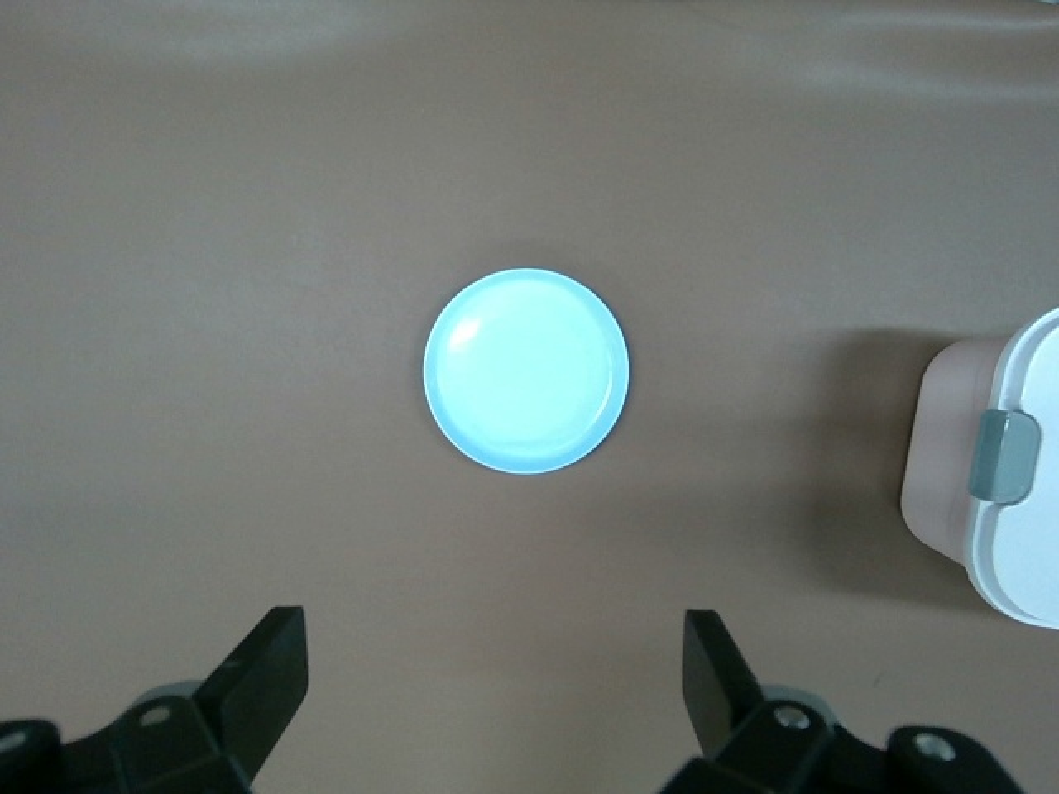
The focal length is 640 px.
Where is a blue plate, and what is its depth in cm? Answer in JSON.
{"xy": [527, 354], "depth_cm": 59.3}
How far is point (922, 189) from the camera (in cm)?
59.0
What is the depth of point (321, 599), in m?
0.61
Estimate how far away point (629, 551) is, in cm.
61.2
